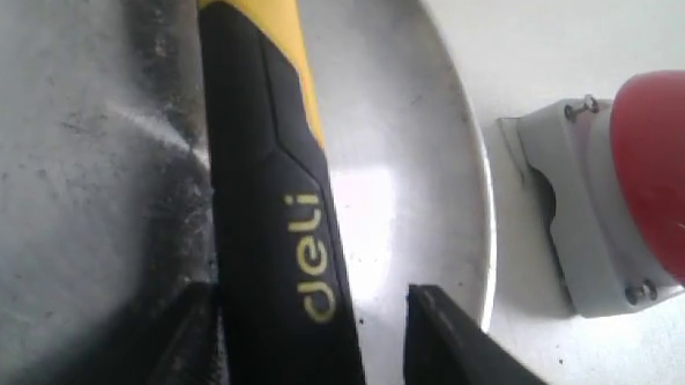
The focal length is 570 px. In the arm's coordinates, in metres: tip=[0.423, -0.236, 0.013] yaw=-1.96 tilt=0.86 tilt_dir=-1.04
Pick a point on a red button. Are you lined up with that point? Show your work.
Red button: at (647, 118)
Where the gripper would land if it went straight down: (321, 325)
Error right in the picture: about 0.138 m
Error up in the picture: about 0.075 m
Picture right, in the arm's axes = (cos(yaw), sin(yaw)) = (cos(-1.96), sin(-1.96)) = (-0.379, -0.925)
Picture up, in the arm's axes = (-sin(yaw), cos(yaw)) = (0.925, -0.379)
Move = error right * picture right + error up * picture up = 0.138 * (-0.379, -0.925) + 0.075 * (0.925, -0.379) = (0.017, -0.156) m
Target = tip + move = (0.423, -0.236) + (0.017, -0.156) = (0.440, -0.392) m
Distance to move = sqrt(0.017^2 + (-0.156)^2) = 0.157 m
Lined up (within 0.02 m)? 0.157 >= 0.02, so no
